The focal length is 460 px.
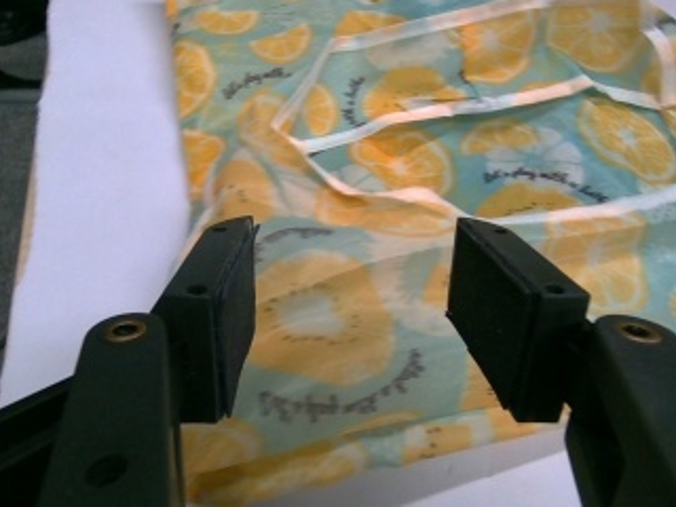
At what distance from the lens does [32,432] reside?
6.4 centimetres

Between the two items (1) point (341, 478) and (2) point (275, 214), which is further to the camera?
(2) point (275, 214)

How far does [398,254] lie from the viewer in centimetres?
15.3

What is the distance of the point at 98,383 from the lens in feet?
0.196

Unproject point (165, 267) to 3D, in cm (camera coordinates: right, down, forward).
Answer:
(-6.9, 0.5, 18.1)

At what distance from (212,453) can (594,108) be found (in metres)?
0.222

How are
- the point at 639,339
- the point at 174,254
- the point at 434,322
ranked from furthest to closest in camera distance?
1. the point at 174,254
2. the point at 434,322
3. the point at 639,339

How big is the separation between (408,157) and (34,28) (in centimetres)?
154.7

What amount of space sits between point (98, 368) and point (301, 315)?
0.276ft

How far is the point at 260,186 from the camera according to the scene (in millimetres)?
172

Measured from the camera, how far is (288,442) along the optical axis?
0.139 metres

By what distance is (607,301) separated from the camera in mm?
178

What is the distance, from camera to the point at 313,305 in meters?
0.145

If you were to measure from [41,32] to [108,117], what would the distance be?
1455 millimetres

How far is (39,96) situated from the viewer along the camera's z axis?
44.98 inches

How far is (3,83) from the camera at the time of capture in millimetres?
1121

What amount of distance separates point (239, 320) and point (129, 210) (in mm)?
129

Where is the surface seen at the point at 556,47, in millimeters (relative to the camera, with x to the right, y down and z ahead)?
(111, -105, 235)

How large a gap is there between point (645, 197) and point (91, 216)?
23.3 centimetres

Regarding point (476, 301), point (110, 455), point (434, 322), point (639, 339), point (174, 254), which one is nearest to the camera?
point (110, 455)

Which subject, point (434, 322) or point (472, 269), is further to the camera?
point (434, 322)

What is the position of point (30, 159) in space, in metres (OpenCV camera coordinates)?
(-0.705, -0.216, 1.021)

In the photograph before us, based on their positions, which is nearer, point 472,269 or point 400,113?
point 472,269
